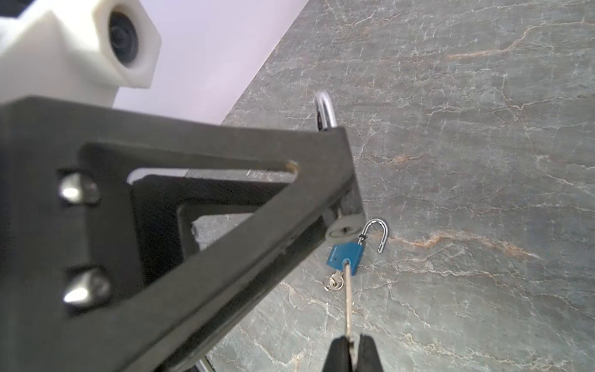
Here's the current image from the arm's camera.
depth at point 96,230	7 centimeters
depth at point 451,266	28 centimeters
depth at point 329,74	53 centimeters
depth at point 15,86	11 centimeters
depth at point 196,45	64 centimeters
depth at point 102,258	7 centimeters
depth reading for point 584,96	27 centimeters
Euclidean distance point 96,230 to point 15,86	7 centimeters
